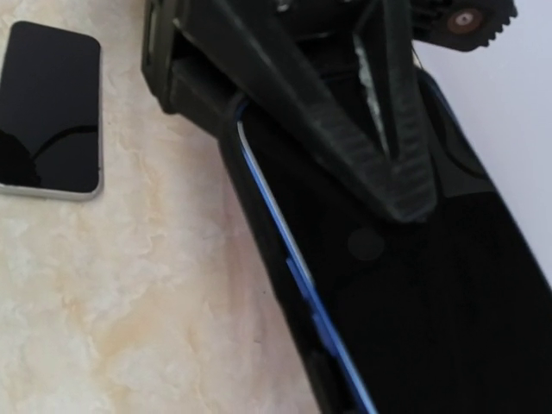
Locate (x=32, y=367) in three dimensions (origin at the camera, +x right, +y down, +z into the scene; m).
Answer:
(-0.125, 0.084, 0.205)

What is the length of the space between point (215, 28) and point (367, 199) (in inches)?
2.13

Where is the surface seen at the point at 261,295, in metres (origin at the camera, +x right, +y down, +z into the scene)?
(-0.007, 0.062, 0.308)

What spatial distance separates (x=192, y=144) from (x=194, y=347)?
0.155 metres

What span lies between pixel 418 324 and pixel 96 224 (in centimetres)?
22.0

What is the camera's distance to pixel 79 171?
262mm

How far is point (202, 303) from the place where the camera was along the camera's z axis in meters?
0.280

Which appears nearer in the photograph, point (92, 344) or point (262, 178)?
point (262, 178)

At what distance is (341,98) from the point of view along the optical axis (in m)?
0.118

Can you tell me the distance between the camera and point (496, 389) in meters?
0.096

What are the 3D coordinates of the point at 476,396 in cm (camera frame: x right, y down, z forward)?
(4.8, 4.5, 9.4)

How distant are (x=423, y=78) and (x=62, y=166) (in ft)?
0.716

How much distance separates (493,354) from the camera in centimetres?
9.9

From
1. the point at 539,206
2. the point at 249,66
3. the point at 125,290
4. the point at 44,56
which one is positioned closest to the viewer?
the point at 249,66

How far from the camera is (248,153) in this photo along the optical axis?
0.340 feet

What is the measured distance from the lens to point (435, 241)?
10.8 centimetres

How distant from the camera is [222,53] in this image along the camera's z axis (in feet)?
0.335

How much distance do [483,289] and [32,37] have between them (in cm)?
32.7

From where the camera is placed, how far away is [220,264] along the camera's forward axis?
0.989ft

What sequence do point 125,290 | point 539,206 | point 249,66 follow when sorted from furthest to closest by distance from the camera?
point 539,206, point 125,290, point 249,66

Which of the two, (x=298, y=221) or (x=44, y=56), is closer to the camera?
(x=298, y=221)

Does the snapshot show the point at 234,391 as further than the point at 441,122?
Yes

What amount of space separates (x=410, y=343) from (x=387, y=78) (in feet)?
0.218
